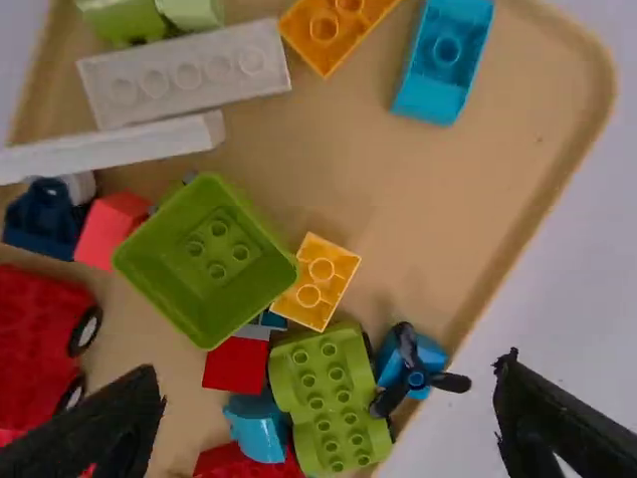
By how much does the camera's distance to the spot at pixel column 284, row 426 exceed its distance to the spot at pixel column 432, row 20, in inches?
2.1

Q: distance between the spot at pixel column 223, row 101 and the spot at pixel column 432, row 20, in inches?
4.1

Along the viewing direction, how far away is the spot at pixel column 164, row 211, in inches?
6.7

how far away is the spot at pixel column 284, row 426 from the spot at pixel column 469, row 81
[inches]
8.3

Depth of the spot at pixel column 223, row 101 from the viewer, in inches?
7.5

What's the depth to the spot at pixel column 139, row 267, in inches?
7.2

